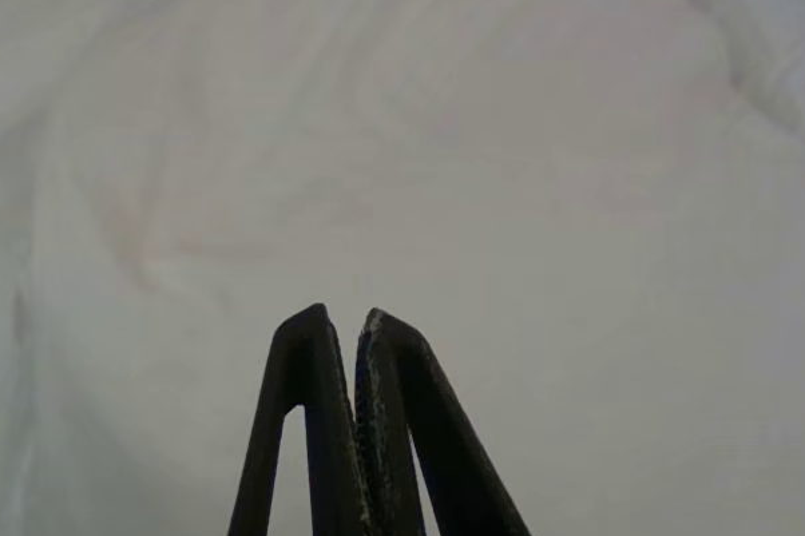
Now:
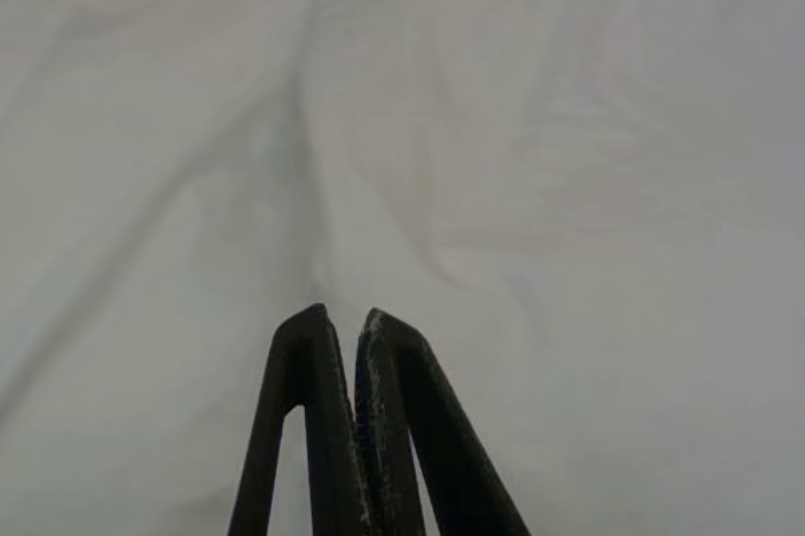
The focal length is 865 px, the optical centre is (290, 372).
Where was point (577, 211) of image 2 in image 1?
[300, 223]
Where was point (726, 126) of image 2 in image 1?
[474, 138]
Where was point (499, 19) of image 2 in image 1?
[272, 31]
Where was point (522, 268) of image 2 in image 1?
[228, 279]
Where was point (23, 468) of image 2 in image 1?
out of view
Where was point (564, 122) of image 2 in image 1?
[313, 134]
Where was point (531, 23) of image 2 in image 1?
[304, 35]
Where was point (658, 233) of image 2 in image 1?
[377, 244]
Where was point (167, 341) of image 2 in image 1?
out of view
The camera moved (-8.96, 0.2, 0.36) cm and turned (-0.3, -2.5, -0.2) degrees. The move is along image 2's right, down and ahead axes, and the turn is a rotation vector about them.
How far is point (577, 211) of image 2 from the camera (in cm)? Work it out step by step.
Same point in image 1: (300, 223)
Lens distortion: small
Corrected for the turn = (300, 223) rotated by (0.3, 2.5, 0.2) degrees = (338, 218)
Disparity in x = 338 − 577 = -239 px
Pixels from centre = 338 − 290 = 48 px
Depth = (focal length × move right − pixels from centre × move ahead) / disparity = (865 × (-8.96) − 48 × 0.36) / (-239) = (-7750.4 − 17.28) / (-239) = -7767.68 / (-239) = 32.5 cm
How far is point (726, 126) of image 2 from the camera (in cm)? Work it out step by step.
Same point in image 1: (474, 138)
Lens distortion: small
Corrected for the turn = (474, 138) rotated by (0.3, 2.5, 0.2) degrees = (515, 131)
Disparity in x = 515 − 726 = -211 px
Pixels from centre = 515 − 290 = 225 px
Depth = (focal length × move right − pixels from centre × move ahead) / disparity = (865 × (-8.96) − 225 × 0.36) / (-211) = (-7750.4 − 81) / (-211) = -7831.4 / (-211) = 37.1 cm
